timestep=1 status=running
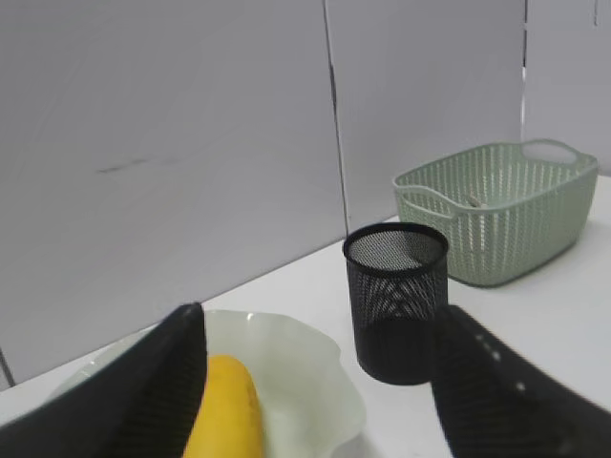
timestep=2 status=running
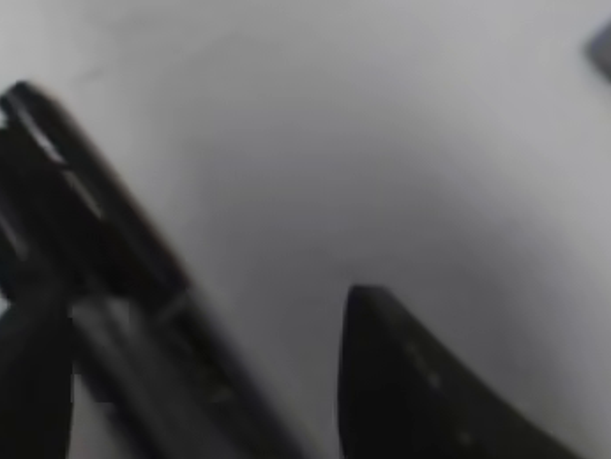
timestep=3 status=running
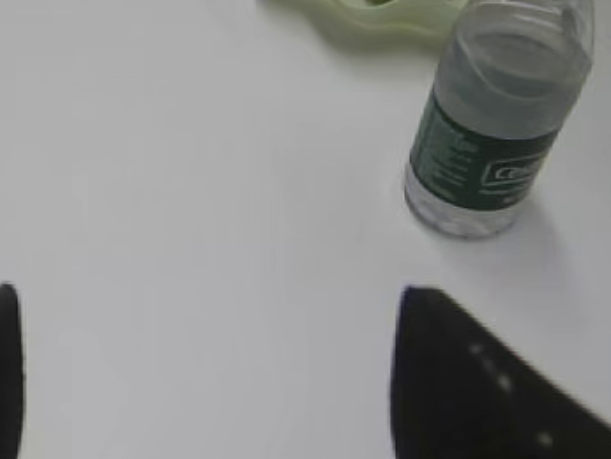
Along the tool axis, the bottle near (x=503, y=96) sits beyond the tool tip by 23.7cm.
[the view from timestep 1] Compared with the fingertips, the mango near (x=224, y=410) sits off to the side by 5.3cm left.
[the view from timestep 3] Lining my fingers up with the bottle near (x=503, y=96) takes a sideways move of 12.7cm right.
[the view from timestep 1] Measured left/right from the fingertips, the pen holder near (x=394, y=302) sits 6.0cm right.
